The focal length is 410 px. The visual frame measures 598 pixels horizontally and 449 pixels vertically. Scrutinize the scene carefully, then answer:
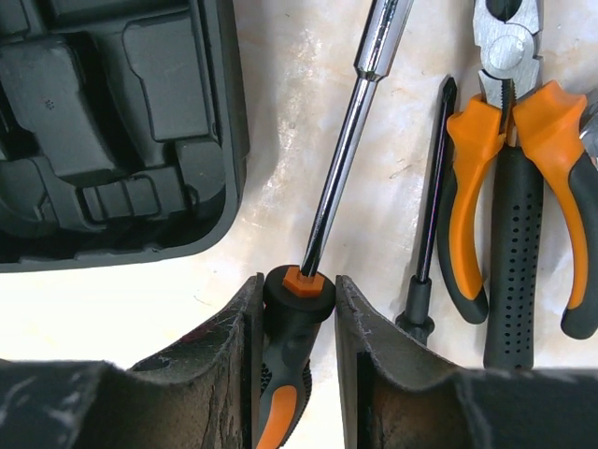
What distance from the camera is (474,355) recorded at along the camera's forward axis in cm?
19.3

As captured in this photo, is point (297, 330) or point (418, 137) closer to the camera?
point (297, 330)

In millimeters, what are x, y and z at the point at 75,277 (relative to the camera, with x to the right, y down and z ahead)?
(-117, 28, 214)

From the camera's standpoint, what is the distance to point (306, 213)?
0.584ft

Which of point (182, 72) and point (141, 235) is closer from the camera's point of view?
point (182, 72)

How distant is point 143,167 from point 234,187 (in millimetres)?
50

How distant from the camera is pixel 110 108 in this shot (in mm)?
156

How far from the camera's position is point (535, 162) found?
4.92 inches

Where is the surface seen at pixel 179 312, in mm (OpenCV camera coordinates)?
(-62, 46, 211)

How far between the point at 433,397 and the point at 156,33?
0.134 meters

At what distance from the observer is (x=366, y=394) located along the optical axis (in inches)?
2.60

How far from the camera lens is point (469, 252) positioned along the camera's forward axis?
158mm

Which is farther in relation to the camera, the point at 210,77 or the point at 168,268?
the point at 168,268

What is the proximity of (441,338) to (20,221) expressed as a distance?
0.686 ft

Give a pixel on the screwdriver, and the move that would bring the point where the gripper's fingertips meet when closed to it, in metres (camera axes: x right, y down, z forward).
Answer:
[336, 186], offset (0.010, -0.033, -0.029)

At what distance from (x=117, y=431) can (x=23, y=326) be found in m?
0.245

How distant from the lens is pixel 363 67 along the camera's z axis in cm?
10.5

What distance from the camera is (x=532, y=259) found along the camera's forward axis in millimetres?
154
